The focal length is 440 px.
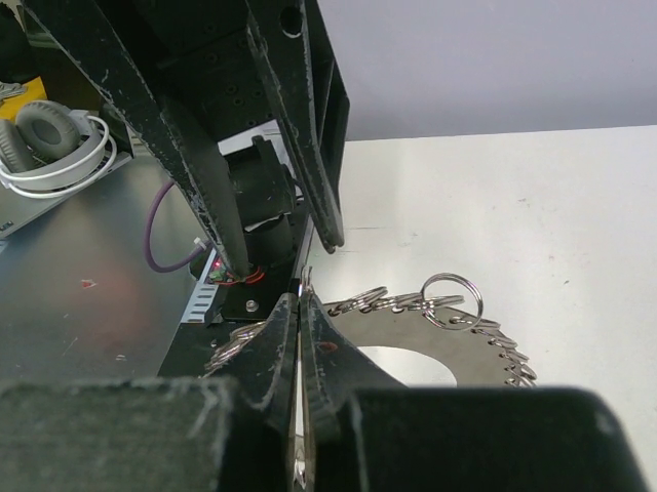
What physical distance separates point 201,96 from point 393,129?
0.591 metres

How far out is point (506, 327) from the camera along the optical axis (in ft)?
1.386

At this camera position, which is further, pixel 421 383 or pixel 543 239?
pixel 543 239

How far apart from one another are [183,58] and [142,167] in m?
0.629

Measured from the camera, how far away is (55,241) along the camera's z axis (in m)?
0.617

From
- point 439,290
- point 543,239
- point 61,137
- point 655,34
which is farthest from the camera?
point 61,137

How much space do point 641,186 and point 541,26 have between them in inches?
9.77

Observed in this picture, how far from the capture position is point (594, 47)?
617 millimetres

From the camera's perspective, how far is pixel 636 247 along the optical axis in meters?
0.473

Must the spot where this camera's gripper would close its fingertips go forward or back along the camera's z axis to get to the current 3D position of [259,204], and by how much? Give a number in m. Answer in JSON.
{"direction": "forward", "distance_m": 0.286}

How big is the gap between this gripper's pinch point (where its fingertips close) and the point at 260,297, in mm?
337

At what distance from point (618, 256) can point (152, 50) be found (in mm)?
482

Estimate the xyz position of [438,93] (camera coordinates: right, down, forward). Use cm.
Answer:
(16.7, -23.3, 68.6)

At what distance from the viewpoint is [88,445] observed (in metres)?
0.029

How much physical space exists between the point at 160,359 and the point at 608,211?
51.7 centimetres

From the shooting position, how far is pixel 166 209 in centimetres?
64.0

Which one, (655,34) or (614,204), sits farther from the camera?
(655,34)

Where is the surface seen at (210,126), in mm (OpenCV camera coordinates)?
(-52, -53, 193)

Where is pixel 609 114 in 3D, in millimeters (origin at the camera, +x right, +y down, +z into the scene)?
(413, -195, 674)

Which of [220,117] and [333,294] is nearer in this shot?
[220,117]

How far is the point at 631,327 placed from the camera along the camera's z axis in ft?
1.332

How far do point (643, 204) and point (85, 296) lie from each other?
26.04 inches

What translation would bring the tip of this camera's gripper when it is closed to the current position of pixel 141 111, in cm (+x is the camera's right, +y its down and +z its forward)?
(-5.8, -6.7, 0.6)

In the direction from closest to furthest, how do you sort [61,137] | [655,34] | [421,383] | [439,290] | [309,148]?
[309,148] < [421,383] < [439,290] < [655,34] < [61,137]

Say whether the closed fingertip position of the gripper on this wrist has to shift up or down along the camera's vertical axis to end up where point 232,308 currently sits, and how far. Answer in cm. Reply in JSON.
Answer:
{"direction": "down", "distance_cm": 4.8}

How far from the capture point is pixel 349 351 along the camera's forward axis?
0.311ft

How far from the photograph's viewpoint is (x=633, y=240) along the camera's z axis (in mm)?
481
